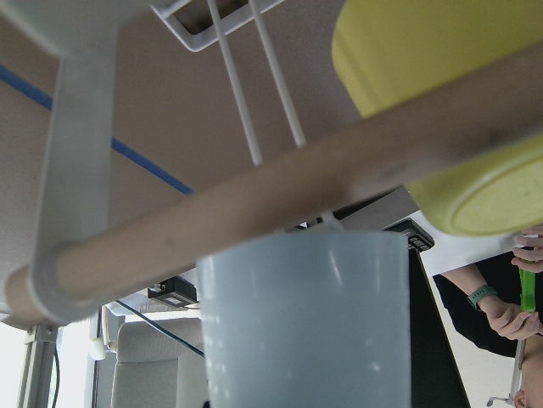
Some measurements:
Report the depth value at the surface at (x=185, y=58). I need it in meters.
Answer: 0.240m, roughly.
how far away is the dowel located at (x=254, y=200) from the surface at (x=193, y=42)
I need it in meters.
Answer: It's about 0.183m.
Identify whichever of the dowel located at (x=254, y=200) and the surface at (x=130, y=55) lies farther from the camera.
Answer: The farther one is the surface at (x=130, y=55).
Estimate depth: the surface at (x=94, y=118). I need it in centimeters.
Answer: 12.2cm or so.
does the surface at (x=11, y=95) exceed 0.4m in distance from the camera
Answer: no
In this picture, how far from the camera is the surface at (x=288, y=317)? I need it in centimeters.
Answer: The surface at (x=288, y=317) sits about 8.4cm away.
